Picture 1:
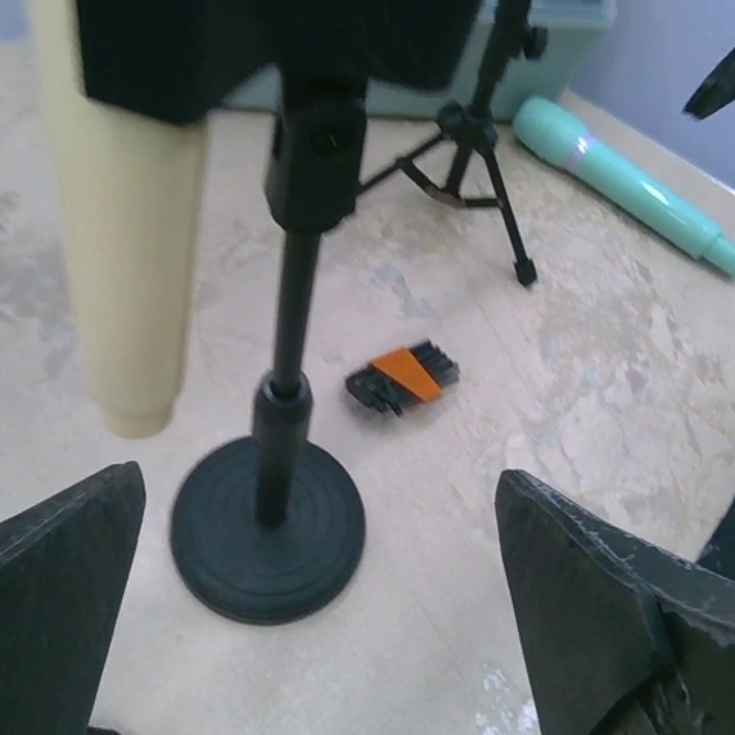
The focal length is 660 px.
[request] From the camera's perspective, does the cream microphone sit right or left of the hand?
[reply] left
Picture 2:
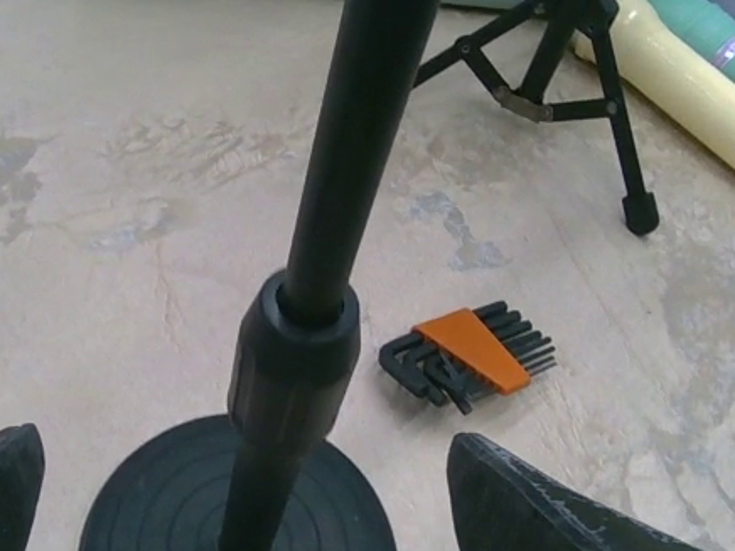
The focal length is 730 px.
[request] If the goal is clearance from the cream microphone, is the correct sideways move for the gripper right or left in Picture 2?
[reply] left
